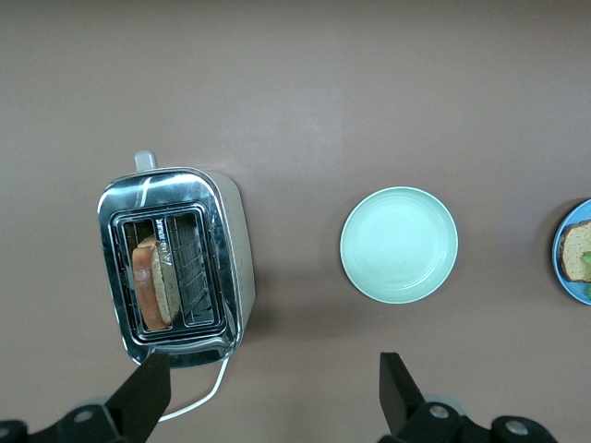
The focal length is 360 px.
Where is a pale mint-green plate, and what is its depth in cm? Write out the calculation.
Pixel: (399, 239)
Opposite edges: (398, 186), (398, 303)
Size in the image = 303 − 186 = 117 px
Actual size ≈ 19.8 cm
Distance = focal length × actual size / size in the image = 360 × 19.8 / 117 = 60.9 cm
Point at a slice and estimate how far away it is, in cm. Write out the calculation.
Pixel: (575, 245)
Opposite edges: (575, 224), (575, 281)
Size in the image = 281 − 224 = 57 px
Actual size ≈ 9.9 cm
Distance = focal length × actual size / size in the image = 360 × 9.9 / 57 = 62.5 cm
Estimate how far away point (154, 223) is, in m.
0.423
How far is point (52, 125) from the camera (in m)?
0.584
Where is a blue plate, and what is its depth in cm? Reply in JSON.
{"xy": [575, 216], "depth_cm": 60.2}
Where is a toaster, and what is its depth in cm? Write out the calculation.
Pixel: (187, 207)
Opposite edges: (163, 168), (195, 364)
Size in the image = √((195 − 163)² + (364 − 168)²) = 199 px
Actual size ≈ 24.3 cm
Distance = focal length × actual size / size in the image = 360 × 24.3 / 199 = 44.0 cm
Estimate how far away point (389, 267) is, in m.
0.615
